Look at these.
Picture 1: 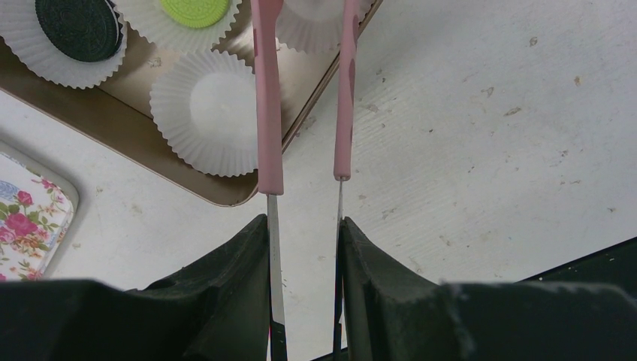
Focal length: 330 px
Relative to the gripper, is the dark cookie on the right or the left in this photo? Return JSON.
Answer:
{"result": "left"}
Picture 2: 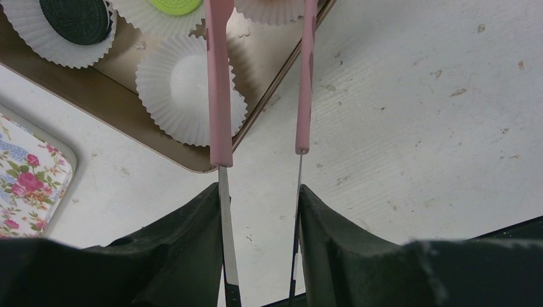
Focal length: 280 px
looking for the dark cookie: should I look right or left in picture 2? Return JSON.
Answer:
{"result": "left"}
